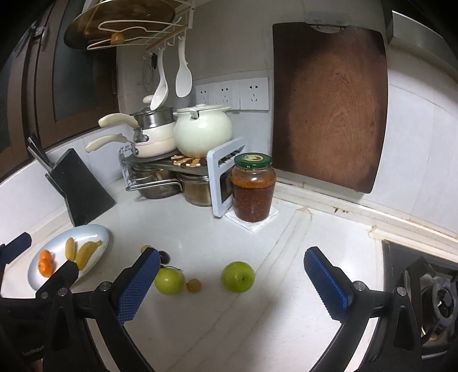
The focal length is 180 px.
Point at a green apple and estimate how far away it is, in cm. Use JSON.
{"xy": [237, 277], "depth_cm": 24.1}
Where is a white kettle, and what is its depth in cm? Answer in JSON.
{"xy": [204, 127], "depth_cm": 38.1}
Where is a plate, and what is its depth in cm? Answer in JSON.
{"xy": [86, 233], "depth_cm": 35.9}
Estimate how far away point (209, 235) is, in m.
0.382
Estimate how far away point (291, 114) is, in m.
0.359
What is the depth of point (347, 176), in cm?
33.9
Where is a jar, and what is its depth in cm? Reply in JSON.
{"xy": [253, 177], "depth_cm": 35.5}
